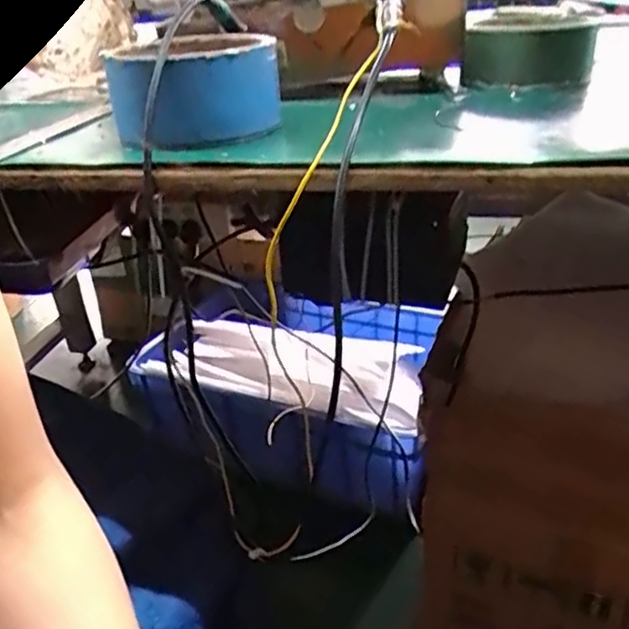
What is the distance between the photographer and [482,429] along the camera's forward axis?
0.749 m

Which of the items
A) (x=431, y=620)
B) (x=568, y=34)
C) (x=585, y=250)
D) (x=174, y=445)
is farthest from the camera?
(x=174, y=445)

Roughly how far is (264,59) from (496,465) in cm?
52.5

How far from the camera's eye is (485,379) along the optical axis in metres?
0.711

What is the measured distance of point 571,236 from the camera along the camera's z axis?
3.434ft

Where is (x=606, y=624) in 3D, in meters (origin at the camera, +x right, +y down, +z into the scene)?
(0.343, 0.364, 0.764)

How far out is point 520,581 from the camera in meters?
0.799

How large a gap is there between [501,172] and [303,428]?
0.896 m

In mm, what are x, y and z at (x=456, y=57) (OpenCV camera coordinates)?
(141, -256, 647)

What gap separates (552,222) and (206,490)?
78.9cm

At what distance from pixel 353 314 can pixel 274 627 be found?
0.725m

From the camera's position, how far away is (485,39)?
24.89 inches

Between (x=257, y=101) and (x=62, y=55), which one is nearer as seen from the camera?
(x=257, y=101)

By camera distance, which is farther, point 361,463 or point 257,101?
point 361,463

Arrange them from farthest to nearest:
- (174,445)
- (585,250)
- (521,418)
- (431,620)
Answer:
1. (174,445)
2. (585,250)
3. (431,620)
4. (521,418)

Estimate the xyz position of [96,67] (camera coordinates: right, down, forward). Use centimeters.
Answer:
(-24.6, -27.8, 73.2)

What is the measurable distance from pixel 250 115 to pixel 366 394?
0.766m

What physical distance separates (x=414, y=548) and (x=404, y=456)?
21.2cm

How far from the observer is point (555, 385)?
26.02 inches

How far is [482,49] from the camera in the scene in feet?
2.069

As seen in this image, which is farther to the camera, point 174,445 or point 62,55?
point 174,445

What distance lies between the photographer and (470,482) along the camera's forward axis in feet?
2.568

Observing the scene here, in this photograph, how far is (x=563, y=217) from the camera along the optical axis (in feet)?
3.382
